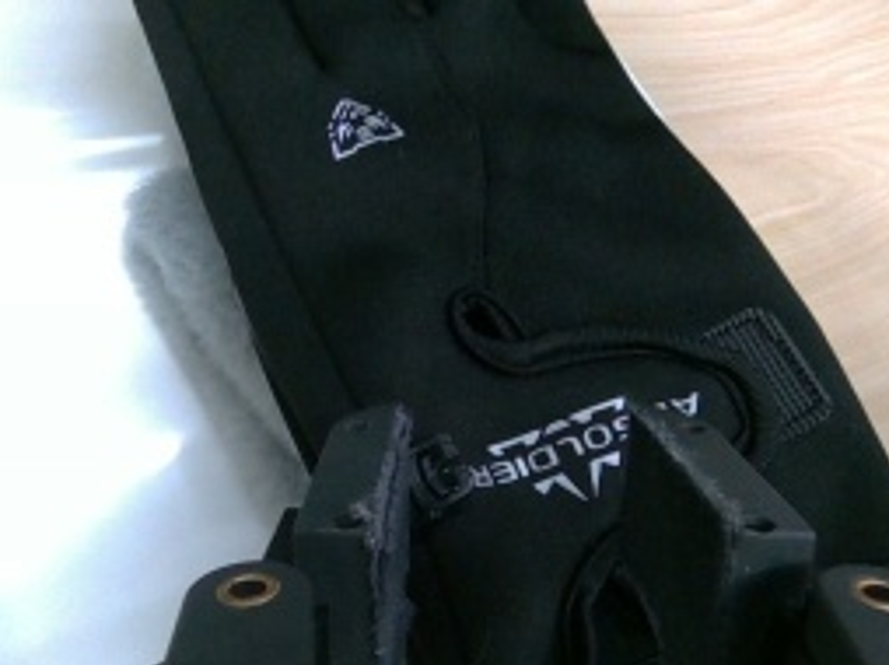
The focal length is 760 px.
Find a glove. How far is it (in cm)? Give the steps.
Location: (505, 271)
Endpoints: (284, 413), (741, 217)
Span in pixels = √((741 - 284)² + (413 - 217)²) = 497 px
Actual span ≈ 9.9 cm
Distance from the camera = focal length × actual span / span in pixels = 760 × 9.9 / 497 = 15.1 cm
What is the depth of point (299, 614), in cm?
6.6
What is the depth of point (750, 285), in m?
0.148
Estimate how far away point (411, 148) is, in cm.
15.0
